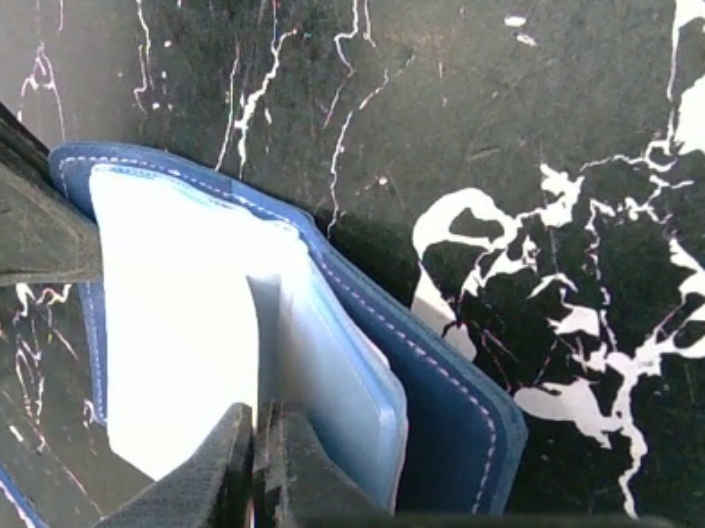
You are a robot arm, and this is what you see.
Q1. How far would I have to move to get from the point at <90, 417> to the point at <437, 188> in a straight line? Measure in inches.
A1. 7.4 inches

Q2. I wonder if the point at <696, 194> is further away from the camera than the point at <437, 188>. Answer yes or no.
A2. no

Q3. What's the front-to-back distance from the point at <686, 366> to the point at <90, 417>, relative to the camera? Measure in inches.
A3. 5.9 inches

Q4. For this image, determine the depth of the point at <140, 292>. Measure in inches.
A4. 7.2 inches

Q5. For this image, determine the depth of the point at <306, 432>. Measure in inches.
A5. 4.6 inches

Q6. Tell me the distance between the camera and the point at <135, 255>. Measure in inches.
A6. 7.0 inches

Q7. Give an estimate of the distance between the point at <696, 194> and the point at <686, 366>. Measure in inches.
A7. 1.1 inches

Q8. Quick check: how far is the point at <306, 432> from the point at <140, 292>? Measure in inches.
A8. 3.3 inches

